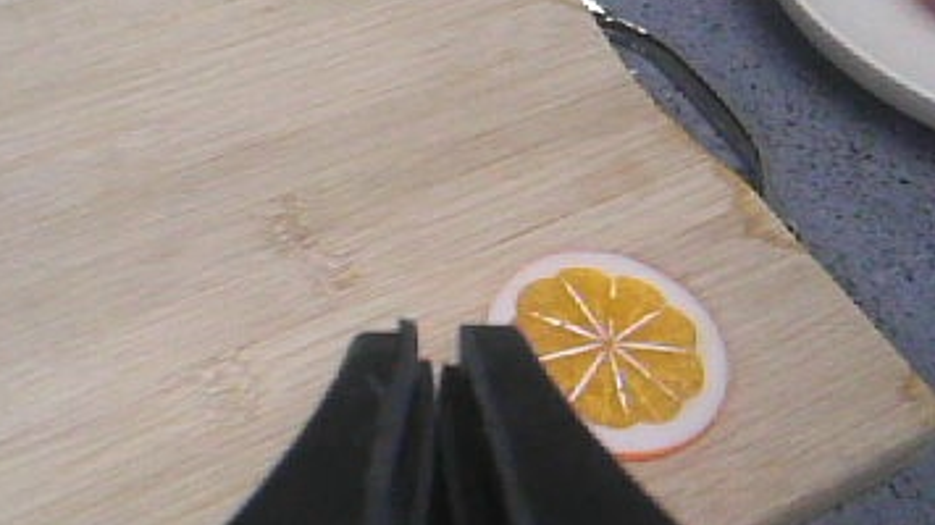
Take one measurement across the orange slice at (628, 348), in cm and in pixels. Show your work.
Physical span ≈ 5.7 cm
Opposite edges: (546, 257), (703, 430)
Span in pixels = √((703 - 546)² + (430 - 257)²) = 234 px
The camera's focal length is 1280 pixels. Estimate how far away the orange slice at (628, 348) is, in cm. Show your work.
Distance = focal length × physical span / span in pixels = 1280 × 5.7 / 234 = 31.2 cm
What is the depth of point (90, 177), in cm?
33.5
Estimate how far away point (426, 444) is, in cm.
11.4
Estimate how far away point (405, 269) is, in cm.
32.2
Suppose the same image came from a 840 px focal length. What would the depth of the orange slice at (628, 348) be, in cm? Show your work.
Distance = focal length × physical span / span in pixels = 840 × 5.7 / 234 = 20.5 cm
